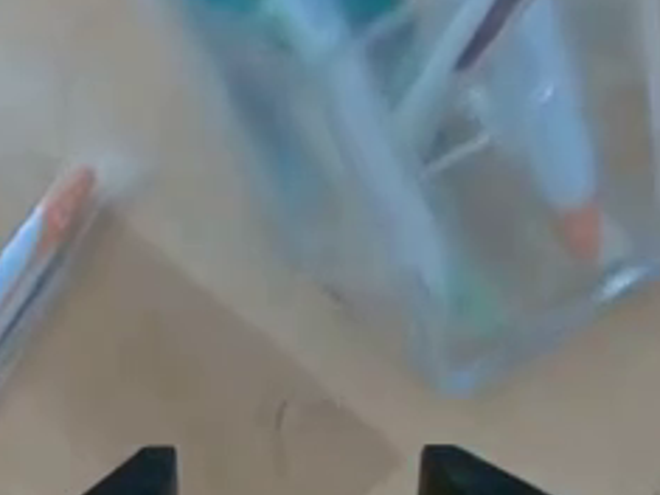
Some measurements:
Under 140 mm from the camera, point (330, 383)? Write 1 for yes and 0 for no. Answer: 0
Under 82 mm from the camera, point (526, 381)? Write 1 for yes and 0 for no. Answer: 0
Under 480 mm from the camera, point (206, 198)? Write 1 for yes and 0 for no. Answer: 1
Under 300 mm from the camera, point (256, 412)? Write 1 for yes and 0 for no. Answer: 1
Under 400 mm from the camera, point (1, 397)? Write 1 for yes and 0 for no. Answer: 1
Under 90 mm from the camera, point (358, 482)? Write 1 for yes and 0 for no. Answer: 0
